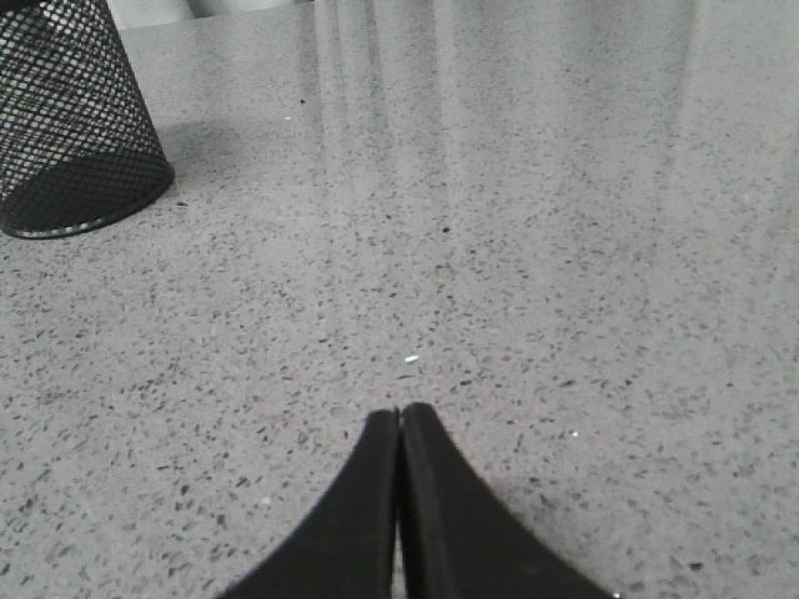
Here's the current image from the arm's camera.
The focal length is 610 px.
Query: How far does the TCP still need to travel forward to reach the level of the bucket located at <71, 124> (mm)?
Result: 175 mm
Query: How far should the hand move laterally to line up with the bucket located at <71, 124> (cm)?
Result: left 14.1 cm
